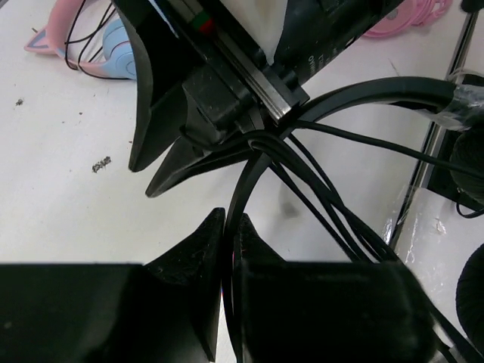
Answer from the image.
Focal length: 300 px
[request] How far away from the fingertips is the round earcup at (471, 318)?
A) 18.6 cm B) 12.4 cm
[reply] B) 12.4 cm
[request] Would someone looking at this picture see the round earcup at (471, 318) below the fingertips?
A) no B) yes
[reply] B) yes
